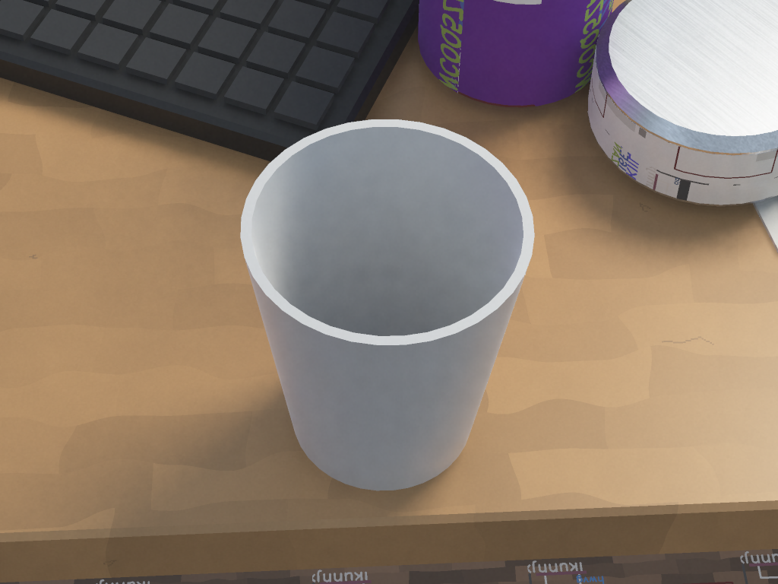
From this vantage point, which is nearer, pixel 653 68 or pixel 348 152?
pixel 348 152

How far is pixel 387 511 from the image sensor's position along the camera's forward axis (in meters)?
0.55

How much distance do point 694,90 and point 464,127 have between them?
0.09 m

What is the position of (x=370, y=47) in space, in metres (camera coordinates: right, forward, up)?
(-0.007, 0.653, 0.088)

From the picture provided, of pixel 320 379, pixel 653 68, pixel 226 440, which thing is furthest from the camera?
pixel 653 68

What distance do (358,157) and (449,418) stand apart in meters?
0.08

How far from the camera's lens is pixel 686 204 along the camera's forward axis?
0.63m

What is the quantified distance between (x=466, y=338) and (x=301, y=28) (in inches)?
8.15

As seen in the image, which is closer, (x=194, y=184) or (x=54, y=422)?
(x=54, y=422)

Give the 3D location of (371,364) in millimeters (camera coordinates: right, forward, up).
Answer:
(-5, 484, -19)

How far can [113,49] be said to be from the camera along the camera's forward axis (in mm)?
645

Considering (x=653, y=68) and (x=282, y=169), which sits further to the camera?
(x=653, y=68)

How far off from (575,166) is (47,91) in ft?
0.63

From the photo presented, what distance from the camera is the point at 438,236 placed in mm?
547

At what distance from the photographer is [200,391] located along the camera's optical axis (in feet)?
1.89

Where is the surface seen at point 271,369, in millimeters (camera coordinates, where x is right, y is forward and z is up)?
(-38, 582, -25)

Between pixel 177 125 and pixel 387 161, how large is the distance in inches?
5.19

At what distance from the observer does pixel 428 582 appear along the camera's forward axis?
134.5 cm

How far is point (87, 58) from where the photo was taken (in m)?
0.65

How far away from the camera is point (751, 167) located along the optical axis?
1.987 ft

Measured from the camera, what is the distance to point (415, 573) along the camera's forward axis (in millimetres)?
1349

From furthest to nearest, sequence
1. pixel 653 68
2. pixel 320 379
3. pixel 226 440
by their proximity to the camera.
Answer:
pixel 653 68 → pixel 226 440 → pixel 320 379

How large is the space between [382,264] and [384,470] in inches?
2.54
